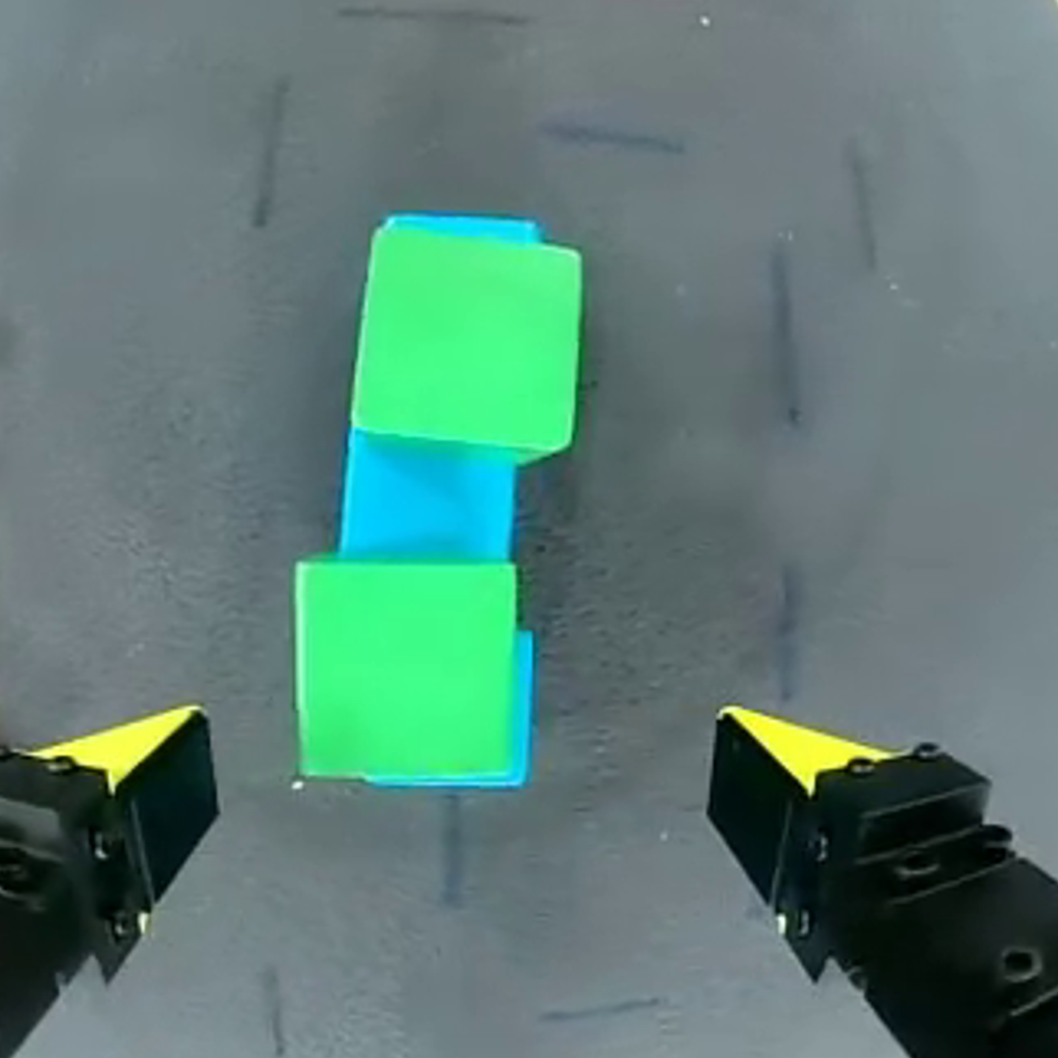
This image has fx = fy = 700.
**Any idea how wide the placed green cube at pixel <471, 333> is?**
3 centimetres

